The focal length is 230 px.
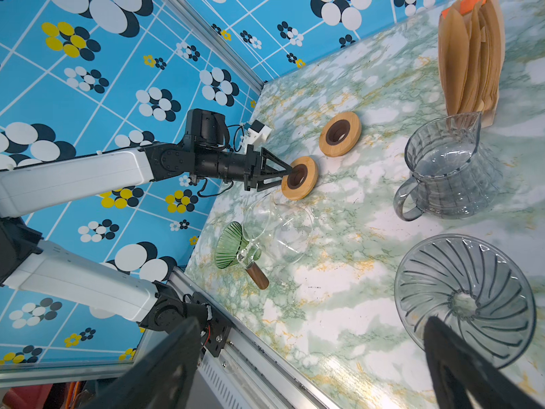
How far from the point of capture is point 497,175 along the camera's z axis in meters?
0.227

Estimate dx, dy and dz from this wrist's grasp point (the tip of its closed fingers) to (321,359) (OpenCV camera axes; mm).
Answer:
(62, 174, 252)

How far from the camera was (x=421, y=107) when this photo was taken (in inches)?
14.40

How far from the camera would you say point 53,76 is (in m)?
0.660

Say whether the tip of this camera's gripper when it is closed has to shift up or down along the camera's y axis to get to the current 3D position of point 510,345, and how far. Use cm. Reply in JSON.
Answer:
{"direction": "down", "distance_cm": 5.6}

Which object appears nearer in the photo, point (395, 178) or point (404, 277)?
point (404, 277)

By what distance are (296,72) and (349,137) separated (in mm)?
444

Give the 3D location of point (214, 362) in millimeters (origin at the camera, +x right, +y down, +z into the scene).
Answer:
(-117, 316, 524)

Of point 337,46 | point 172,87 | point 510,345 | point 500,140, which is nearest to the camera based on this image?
point 510,345

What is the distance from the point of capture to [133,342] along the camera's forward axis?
82.4cm

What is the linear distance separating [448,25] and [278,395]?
56.6cm

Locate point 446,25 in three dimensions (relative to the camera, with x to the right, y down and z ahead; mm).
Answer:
(223, -218, 254)

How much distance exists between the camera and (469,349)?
6.5 cm

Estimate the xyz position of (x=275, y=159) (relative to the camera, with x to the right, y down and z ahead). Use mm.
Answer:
(12, -95, 512)

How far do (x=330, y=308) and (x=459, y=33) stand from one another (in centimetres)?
40.5

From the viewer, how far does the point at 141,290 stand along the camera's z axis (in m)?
0.488

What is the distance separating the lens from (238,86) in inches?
37.15

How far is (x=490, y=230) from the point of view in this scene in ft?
0.781

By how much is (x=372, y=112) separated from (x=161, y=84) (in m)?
0.675

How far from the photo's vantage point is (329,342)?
0.346m

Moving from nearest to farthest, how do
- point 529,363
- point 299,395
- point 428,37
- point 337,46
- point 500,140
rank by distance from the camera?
point 529,363 → point 500,140 → point 299,395 → point 428,37 → point 337,46

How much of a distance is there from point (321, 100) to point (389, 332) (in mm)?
523

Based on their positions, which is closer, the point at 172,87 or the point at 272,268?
the point at 272,268

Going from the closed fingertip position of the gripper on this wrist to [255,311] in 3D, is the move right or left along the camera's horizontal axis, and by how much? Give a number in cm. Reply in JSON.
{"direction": "left", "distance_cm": 4.5}

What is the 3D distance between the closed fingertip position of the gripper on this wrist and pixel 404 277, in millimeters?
184

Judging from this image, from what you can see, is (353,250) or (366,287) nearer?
(366,287)

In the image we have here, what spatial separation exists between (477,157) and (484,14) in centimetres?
19.2
